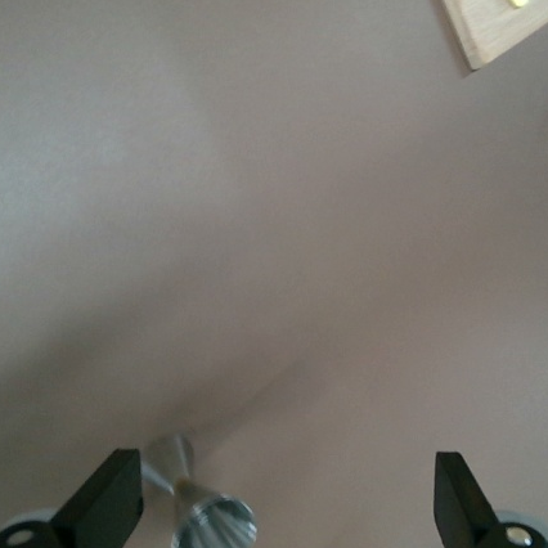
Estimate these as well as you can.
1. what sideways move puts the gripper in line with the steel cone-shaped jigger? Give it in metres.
left by 0.05
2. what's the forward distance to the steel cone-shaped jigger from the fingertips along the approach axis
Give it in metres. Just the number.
0.12
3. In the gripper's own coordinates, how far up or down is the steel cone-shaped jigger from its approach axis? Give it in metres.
down by 0.11
